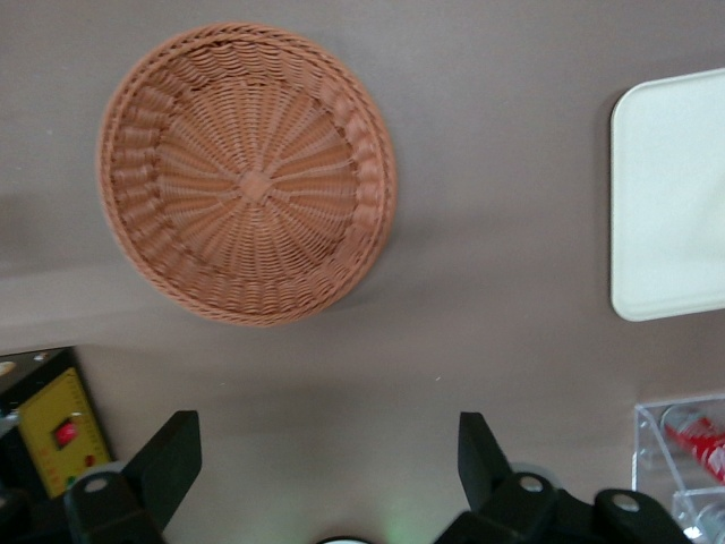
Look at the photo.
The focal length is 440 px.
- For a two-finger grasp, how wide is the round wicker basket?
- 29.1cm
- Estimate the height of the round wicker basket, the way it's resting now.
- 5.7cm
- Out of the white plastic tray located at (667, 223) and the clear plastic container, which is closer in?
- the white plastic tray
